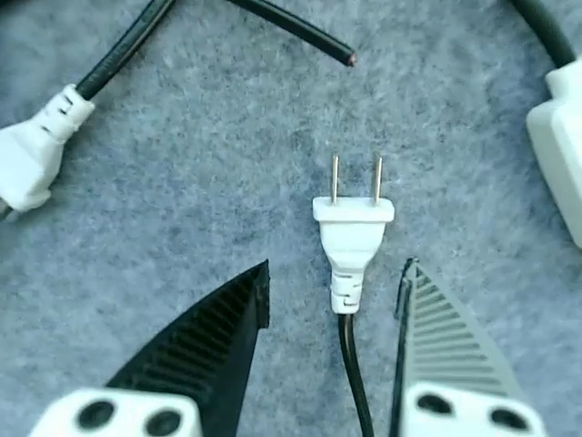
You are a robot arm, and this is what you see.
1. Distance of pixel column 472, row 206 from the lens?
I'd say 135 mm.
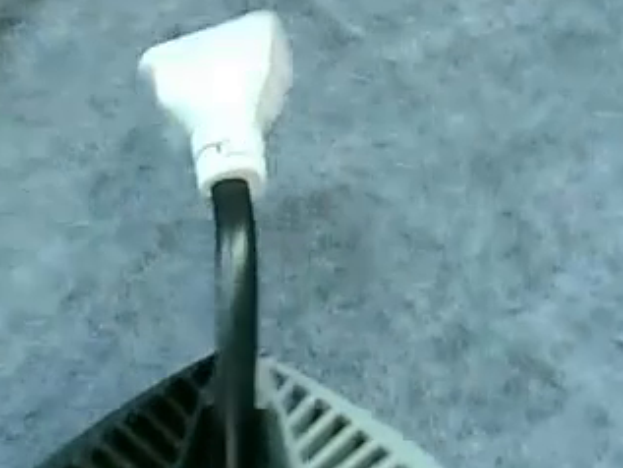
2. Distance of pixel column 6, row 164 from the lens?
I'd say 181 mm.
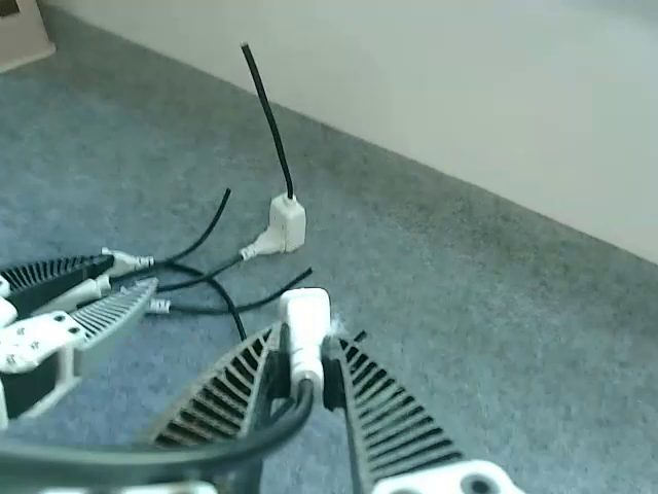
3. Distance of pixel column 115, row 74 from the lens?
I'd say 552 mm.
